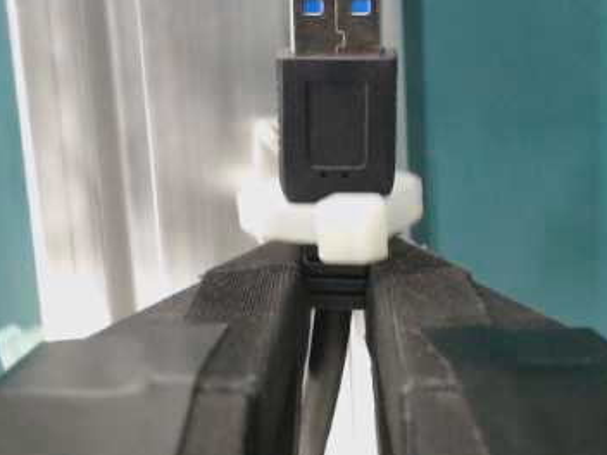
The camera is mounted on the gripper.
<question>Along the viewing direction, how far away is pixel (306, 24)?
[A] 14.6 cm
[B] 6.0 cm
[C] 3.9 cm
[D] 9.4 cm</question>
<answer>[A] 14.6 cm</answer>
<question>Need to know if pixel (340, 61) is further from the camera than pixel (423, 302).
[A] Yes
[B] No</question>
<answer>[A] Yes</answer>
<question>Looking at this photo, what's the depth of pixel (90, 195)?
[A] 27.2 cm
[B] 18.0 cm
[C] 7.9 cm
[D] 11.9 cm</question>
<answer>[B] 18.0 cm</answer>
